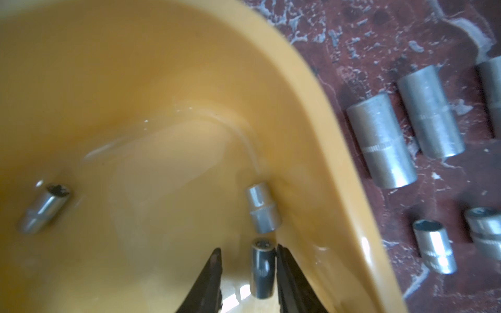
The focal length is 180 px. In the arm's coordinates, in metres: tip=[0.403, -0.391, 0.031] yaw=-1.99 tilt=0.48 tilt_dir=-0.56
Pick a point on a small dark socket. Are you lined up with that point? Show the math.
Small dark socket: at (261, 271)
Spot straight below the gripper: (250, 254)
Offset right in the picture ≈ 0.005 m
Offset up in the picture ≈ -0.003 m
Picture right, in the arm's axes = (cos(yaw), sin(yaw)) = (cos(-1.99), sin(-1.99)) = (-0.407, -0.913)
Picture up, in the arm's axes = (-sin(yaw), cos(yaw)) = (0.913, -0.407)
Move = offset right * picture right + offset up * picture up = 0.005 * (-0.407, -0.913) + (-0.003) * (0.913, -0.407) = (-0.005, -0.003) m
Target = tip + move = (0.403, -0.391) + (-0.005, -0.003) = (0.398, -0.394) m
Distance to move = sqrt((-0.005)^2 + (-0.003)^2) = 0.006 m
Lined up (within 0.02 m)? 0.006 < 0.02, so yes
